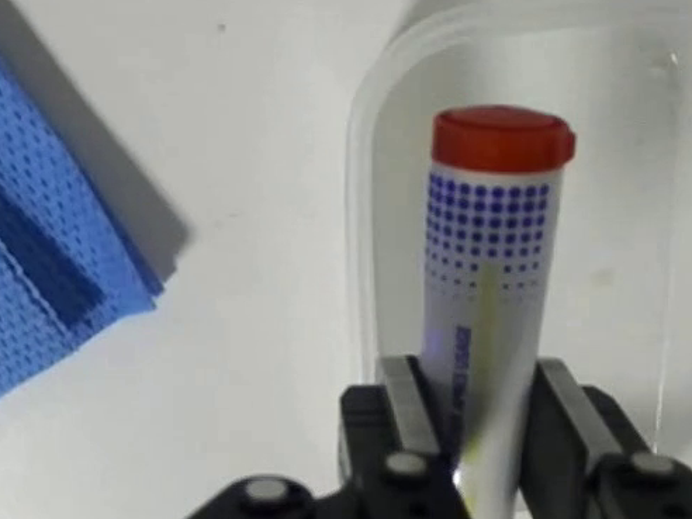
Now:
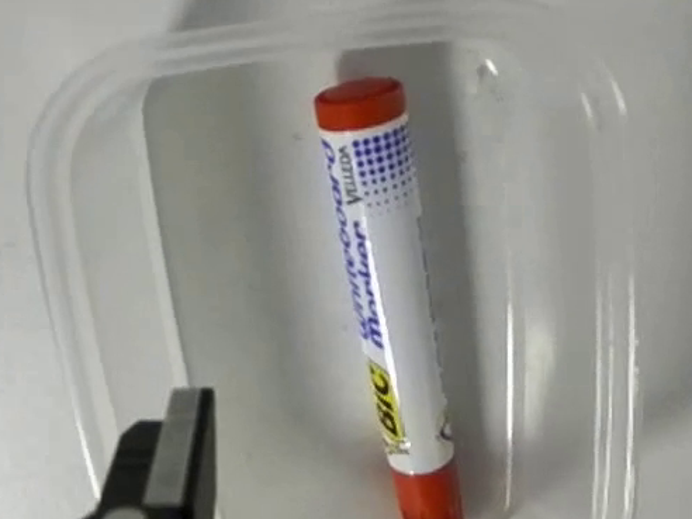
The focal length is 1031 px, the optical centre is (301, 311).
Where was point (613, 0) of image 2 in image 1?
out of view
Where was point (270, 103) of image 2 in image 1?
[477, 84]
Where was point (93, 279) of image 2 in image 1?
[301, 250]
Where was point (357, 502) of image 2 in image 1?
hidden
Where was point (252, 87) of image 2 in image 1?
[463, 70]
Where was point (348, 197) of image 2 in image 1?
moved
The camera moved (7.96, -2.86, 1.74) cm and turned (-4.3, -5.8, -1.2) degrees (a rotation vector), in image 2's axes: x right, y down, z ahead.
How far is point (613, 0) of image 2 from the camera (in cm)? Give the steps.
In image 1: out of view, so can't triangulate
Depth ~ 22.6 cm
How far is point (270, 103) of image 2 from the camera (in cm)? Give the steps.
In image 1: (477, 84)
Lens distortion: small
With the camera's turn undone = (477, 84) rotated by (4.3, 5.8, 1.2) degrees = (597, 0)
Parallax in x = 597 - 270 = 327 px
Pixels from centre = 597 - 301 = 296 px
Depth = (focal length * move right - pixels from centre * move ahead) / parallax = (1031 * 7.96 - 296 * 1.74) / 327 = (8206.76 - 515.04) / 327 = 7691.72 / 327 = 23.5 cm
